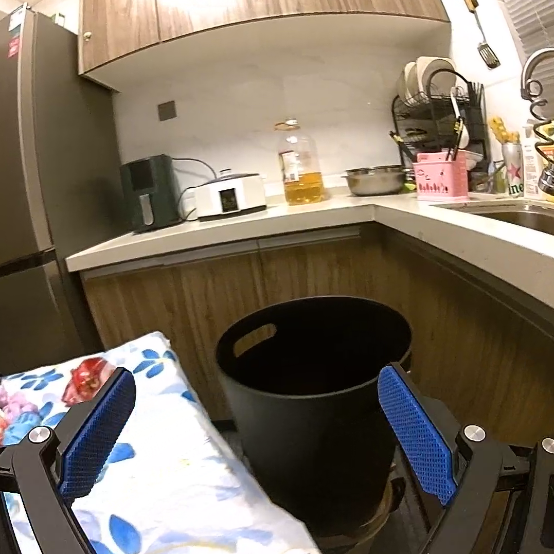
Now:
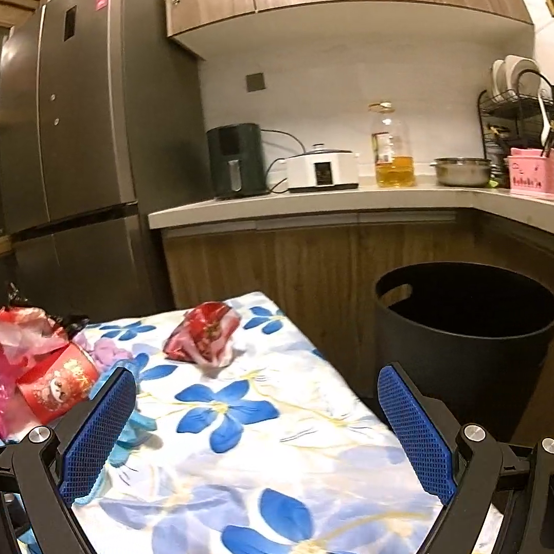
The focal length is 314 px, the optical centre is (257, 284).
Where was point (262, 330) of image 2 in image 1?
[146, 374]
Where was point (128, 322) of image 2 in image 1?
[45, 370]
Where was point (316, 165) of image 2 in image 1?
[221, 193]
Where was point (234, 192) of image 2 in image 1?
[147, 226]
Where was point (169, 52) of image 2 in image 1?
[82, 89]
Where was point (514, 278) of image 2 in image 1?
[381, 309]
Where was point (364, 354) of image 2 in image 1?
hidden
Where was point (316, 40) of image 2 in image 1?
[225, 62]
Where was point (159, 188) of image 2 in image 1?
[77, 228]
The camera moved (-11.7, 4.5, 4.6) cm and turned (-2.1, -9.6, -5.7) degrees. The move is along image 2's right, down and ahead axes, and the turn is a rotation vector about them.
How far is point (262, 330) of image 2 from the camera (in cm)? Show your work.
Match in image 1: (146, 374)
Lens distortion: too large to triangulate
Estimated depth ≈ 45.2 cm
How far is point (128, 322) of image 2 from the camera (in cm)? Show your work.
Match in image 1: (45, 370)
Lens distortion: too large to triangulate
Estimated depth ≈ 53.6 cm
